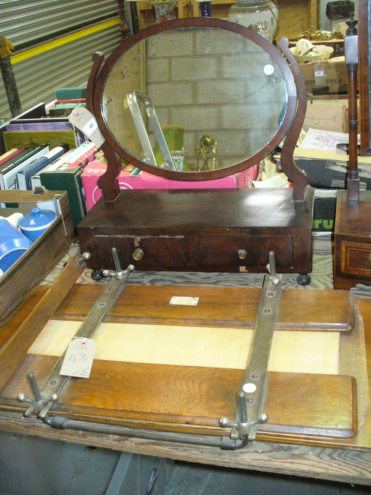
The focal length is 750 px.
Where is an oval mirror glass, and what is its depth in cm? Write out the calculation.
Position in the image: (195, 99)
Opposite edges: (100, 103), (287, 96)
Span in the image = sqrt((287 - 100)**2 + (103 - 96)**2) = 187 px
Real span ~ 40.2 cm
Distance from the camera = focal length * real span / span in the image = 750 * 40.2 / 187 = 161.2 cm
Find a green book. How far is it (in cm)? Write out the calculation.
Position in the image: (68, 185)
Opposite edges: (54, 170), (85, 214)
Span in the image = sqrt((85 - 54)**2 + (214 - 170)**2) = 54 px
Real span ~ 13.0 cm
Distance from the camera = focal length * real span / span in the image = 750 * 13.0 / 54 = 180.6 cm
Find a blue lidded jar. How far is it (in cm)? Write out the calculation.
Position in the image: (36, 223)
Opposite edges: (22, 232), (54, 211)
Span in the image = sqrt((54 - 22)**2 + (232 - 211)**2) = 38 px
Real span ~ 8.5 cm
Distance from the camera = focal length * real span / span in the image = 750 * 8.5 / 38 = 167.8 cm
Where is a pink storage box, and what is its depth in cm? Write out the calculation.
Position in the image: (157, 182)
Opposite edges: (82, 183), (255, 178)
Span in the image = sqrt((255 - 82)**2 + (183 - 178)**2) = 173 px
Real span ~ 40.8 cm
Distance from the camera = focal length * real span / span in the image = 750 * 40.8 / 173 = 176.9 cm
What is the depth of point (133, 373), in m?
1.333
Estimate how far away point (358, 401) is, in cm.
124.4
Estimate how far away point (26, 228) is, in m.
1.679
